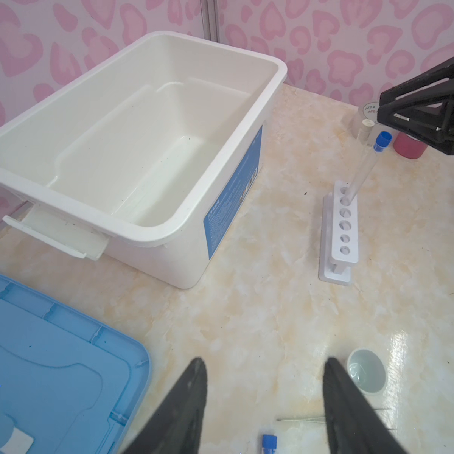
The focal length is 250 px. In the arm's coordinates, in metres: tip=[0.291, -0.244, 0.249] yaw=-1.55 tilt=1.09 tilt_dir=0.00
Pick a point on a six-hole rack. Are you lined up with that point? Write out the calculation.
Six-hole rack: at (340, 235)
Going straight down, the gripper lands at: (253, 407)
Error right in the image ~ 0.123 m
Error up in the image ~ 0.187 m
Image right, in the arm's axes = (cos(yaw), sin(yaw)) = (cos(-1.55), sin(-1.55)) = (0.021, -1.000)
Image up, in the arm's axes = (-sin(yaw), cos(yaw)) = (1.000, 0.021)
Move = error right * image right + error up * image up = 0.123 * (0.021, -1.000) + 0.187 * (1.000, 0.021) = (0.190, -0.119) m
Target = tip + move = (0.291, -0.244) + (0.190, -0.119) = (0.481, -0.363) m
Distance to move = sqrt(0.190**2 + (-0.119)**2) = 0.224 m
Lined up (within 0.02 m)? 0.224 >= 0.02, so no
